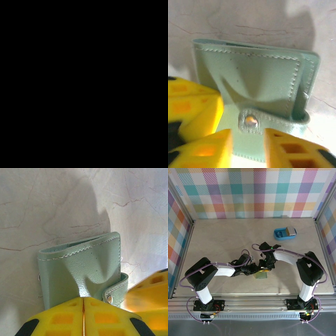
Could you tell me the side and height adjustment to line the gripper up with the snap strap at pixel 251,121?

Right 3 mm, up 7 mm.

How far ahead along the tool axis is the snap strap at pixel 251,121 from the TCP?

7 mm.

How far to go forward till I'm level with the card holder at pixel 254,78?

9 mm.

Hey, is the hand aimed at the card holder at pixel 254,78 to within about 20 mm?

No.

